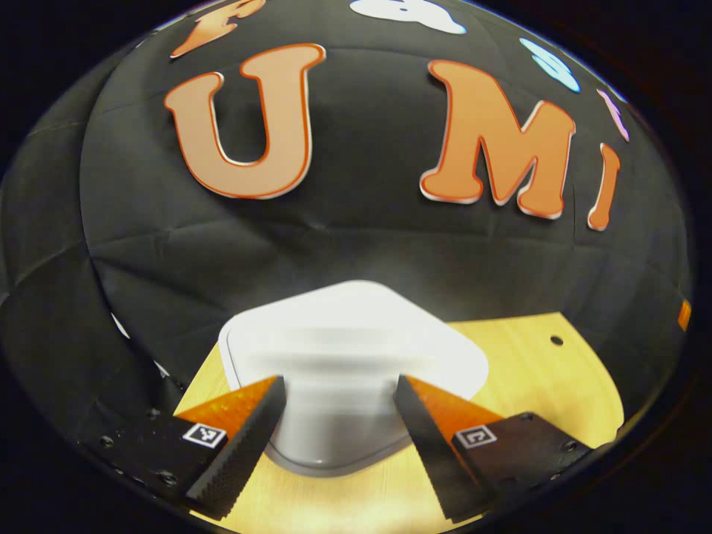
- What's the depth to the black cloth wall at (346, 245)? I need it in m. Roughly is fine. Digits only.
= 0.44
- What's the depth to the spot at (331, 133)? I need it in m. Roughly is fine. Digits only.
= 0.31
- What's the depth to the spot at (421, 388)? I need it in m. Roughly is fine. Digits only.
= 0.13
- What's the depth to the spot at (351, 177)? I need it in m. Roughly is fine. Digits only.
= 0.36
- What's the depth to the spot at (383, 225)? I need it in m. Roughly is fine. Digits only.
= 0.41
- What's the depth to the spot at (455, 268)? I need it in m. Roughly is fine. Digits only.
= 0.47
- Report the depth value at the spot at (266, 287). I need it in m. Roughly is fine. Digits only.
= 0.52
- Report the depth value at the spot at (521, 380). I need it in m. Roughly is fine. Digits only.
= 0.41
